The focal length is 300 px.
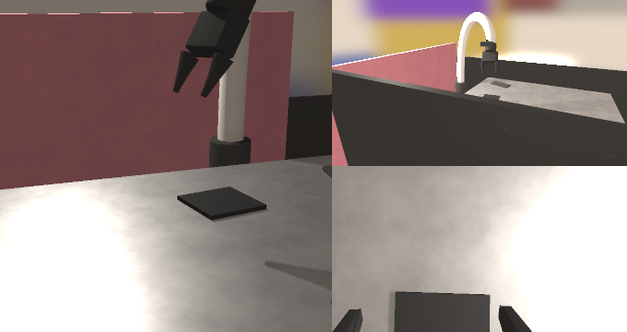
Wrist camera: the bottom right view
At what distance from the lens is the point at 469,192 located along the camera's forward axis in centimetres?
33.7

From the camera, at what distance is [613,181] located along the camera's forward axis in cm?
35.4

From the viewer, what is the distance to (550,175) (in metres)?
0.347

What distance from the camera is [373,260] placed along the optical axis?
324 millimetres
